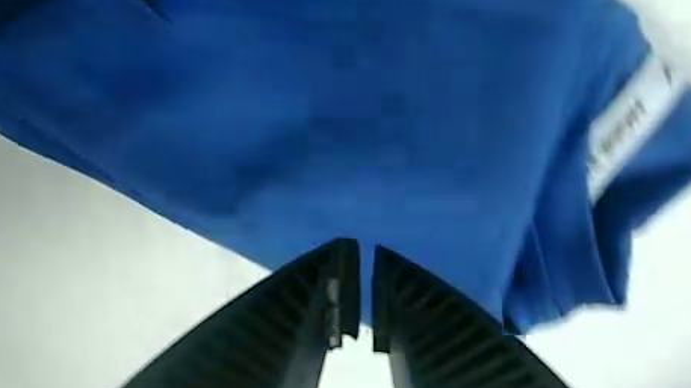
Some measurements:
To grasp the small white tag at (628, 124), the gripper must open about 11 millimetres.
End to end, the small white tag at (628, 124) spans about 30 millimetres.
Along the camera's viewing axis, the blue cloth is 156 millimetres out.
